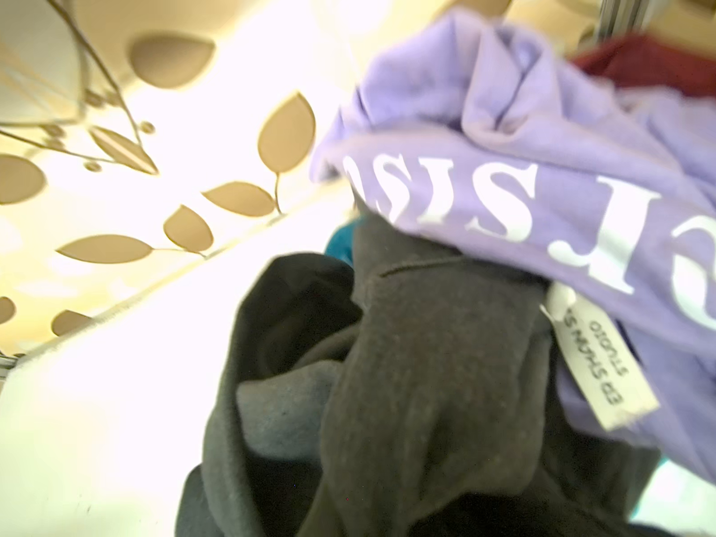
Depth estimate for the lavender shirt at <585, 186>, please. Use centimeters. 9.1 cm
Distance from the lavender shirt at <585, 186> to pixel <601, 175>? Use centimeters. 0.7 cm
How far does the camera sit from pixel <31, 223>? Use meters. 0.374 m
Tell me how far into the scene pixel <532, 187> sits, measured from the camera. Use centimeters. 9.5 cm
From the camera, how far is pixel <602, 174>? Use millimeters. 91 mm
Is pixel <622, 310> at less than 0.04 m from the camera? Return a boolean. false
